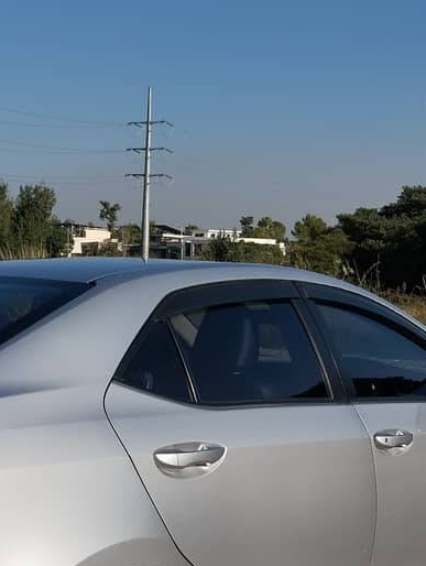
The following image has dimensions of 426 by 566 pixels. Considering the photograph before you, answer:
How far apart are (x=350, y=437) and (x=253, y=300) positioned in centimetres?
55

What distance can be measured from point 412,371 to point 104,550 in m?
1.91

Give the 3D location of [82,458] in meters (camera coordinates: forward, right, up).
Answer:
(2.58, -0.32, -0.43)

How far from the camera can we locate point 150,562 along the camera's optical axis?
8.66 feet

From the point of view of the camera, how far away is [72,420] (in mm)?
2643

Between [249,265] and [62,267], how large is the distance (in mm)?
666

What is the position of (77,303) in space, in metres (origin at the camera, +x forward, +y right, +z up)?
(3.00, -0.38, -0.06)

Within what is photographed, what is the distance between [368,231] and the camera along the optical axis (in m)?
67.3

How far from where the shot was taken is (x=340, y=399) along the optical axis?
141 inches

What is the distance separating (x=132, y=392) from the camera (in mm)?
2853

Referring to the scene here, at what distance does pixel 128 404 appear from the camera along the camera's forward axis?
9.21 feet

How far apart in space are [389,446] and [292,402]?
1.50 ft

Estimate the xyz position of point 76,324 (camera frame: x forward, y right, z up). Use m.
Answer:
(2.90, -0.37, -0.11)

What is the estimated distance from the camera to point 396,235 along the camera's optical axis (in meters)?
62.8

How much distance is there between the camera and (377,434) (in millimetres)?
3600

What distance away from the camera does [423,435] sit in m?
3.84

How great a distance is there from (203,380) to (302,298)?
706 mm

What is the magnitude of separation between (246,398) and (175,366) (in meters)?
0.29
